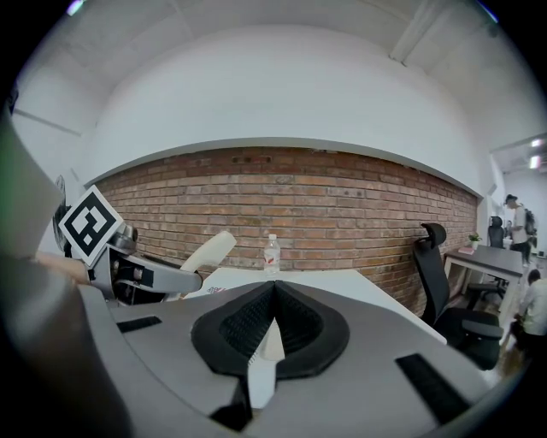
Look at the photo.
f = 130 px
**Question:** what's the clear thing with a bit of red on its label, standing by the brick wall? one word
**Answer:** bottle

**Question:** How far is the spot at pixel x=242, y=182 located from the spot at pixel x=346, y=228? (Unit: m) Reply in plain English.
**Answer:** About 0.650 m, straight-line.

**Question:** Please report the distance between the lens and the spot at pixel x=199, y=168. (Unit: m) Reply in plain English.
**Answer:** About 0.714 m.

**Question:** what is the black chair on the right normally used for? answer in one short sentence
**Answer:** it's used for sitting on, usually at a desk.

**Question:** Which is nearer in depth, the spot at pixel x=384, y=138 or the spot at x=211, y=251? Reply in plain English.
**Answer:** Going with the spot at x=211, y=251.

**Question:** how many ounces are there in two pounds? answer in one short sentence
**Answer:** there are 32 ounces in two pounds.

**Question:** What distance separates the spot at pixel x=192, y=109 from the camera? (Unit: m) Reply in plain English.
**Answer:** Somewhere near 0.546 m.

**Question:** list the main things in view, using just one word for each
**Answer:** gripper, bottle, table, wall, chair, desk, plant, people

